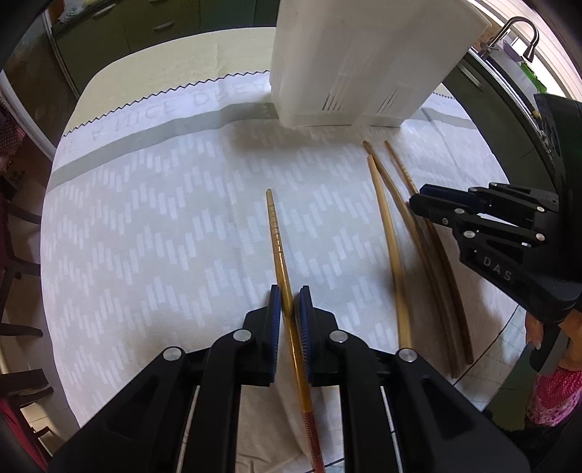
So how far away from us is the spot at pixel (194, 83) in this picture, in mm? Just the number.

169

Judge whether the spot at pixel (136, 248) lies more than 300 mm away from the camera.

no

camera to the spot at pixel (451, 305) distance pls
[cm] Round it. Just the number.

15

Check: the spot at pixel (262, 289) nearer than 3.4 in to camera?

no

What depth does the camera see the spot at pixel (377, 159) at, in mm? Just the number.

172

